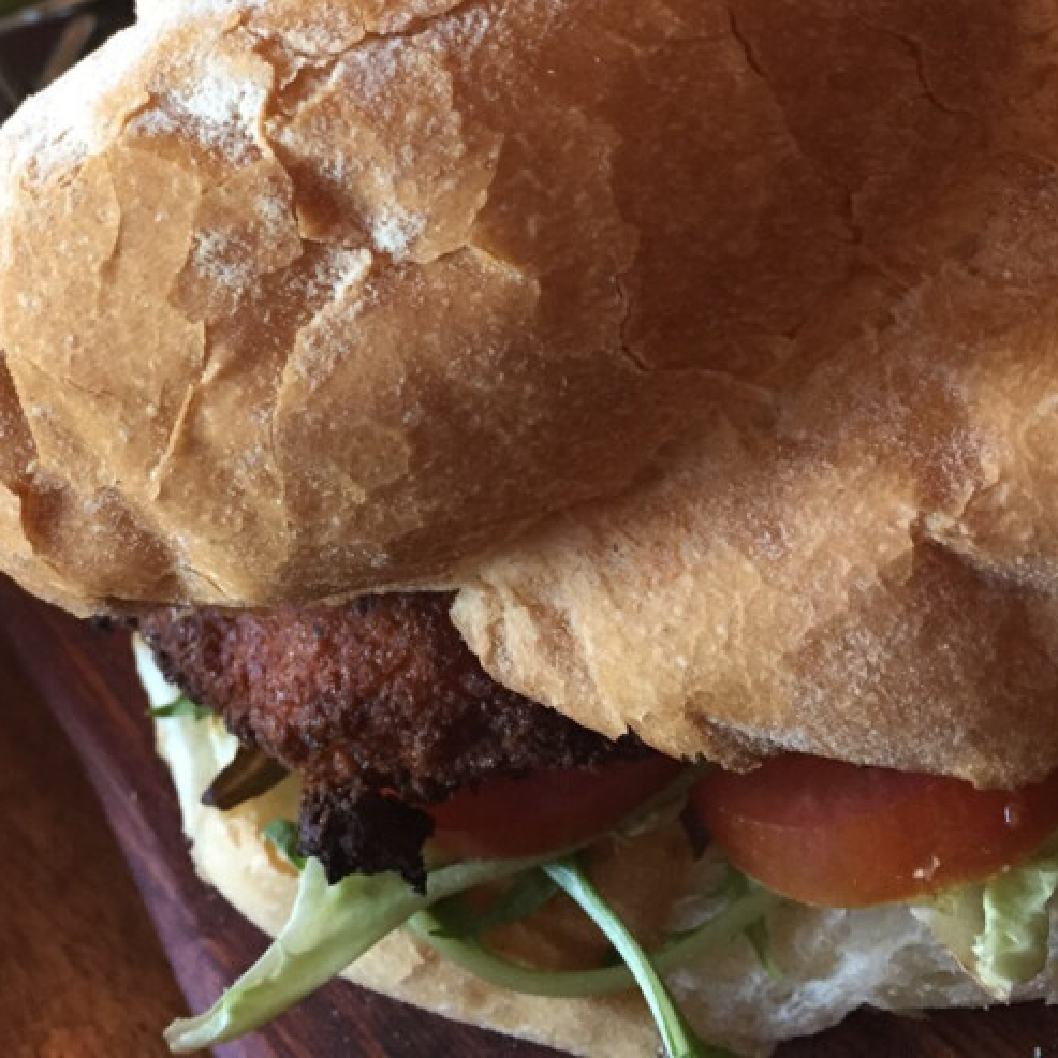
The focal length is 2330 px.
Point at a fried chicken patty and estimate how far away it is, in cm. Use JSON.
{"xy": [368, 715], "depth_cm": 23.7}
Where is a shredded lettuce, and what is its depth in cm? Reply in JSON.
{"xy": [1031, 885], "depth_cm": 22.6}
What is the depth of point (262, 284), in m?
0.20
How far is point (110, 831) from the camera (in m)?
0.31
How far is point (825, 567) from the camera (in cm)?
20.0
